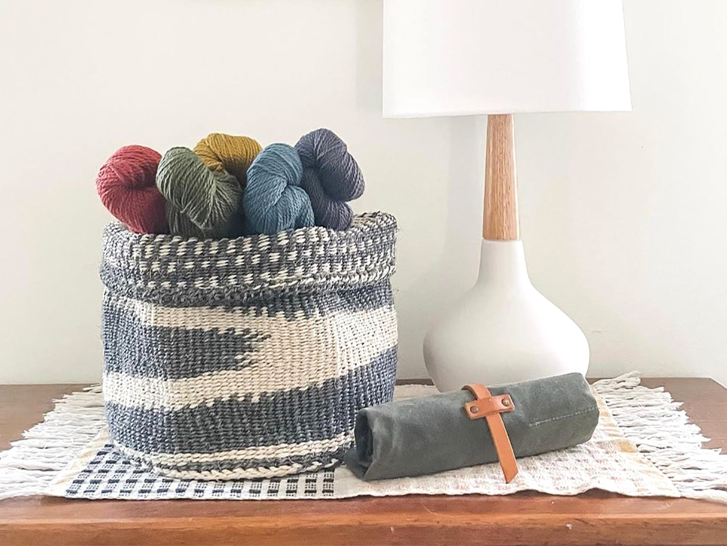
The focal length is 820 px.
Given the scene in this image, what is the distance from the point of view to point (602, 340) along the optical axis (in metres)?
1.17

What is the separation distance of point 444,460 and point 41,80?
0.75m

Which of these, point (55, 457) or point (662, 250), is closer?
point (55, 457)

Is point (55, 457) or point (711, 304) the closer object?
point (55, 457)

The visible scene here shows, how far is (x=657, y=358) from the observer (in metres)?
1.18

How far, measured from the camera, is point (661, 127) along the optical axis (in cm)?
113

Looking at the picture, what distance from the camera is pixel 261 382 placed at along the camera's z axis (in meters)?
0.77

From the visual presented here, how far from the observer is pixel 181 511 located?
0.71 meters

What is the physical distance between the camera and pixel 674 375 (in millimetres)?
1179

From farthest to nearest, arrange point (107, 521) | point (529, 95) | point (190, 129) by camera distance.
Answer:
point (190, 129), point (529, 95), point (107, 521)

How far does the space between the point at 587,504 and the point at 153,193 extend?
49 cm

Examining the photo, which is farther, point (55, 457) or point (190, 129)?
point (190, 129)

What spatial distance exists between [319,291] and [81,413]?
0.40 metres

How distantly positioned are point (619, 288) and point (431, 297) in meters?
0.27

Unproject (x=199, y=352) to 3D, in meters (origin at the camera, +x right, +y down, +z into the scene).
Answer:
(-0.15, 0.07, 0.77)

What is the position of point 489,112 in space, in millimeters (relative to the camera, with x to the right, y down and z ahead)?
(129, -164, 837)

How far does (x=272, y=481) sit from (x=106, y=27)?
2.19 ft

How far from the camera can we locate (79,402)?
1036 mm

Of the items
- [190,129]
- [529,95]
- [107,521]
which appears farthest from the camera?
[190,129]

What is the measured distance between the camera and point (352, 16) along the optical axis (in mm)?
1100

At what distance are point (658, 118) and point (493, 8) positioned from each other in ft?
1.36

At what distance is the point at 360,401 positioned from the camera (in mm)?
817

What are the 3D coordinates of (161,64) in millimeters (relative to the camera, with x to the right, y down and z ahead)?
(-273, -281, 1106)
